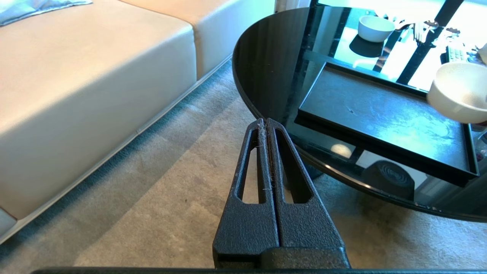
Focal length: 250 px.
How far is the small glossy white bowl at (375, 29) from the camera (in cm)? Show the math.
Actual span ~ 10.7 cm
Endpoints: (358, 27), (392, 31)
Span in the image = sqrt((392 - 358)**2 + (31 - 27)**2) = 34 px
Distance from the camera = focal length * actual span / span in the image = 250 * 10.7 / 34 = 78.7 cm
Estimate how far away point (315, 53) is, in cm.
76.0
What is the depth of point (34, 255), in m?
0.742
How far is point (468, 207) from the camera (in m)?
0.423
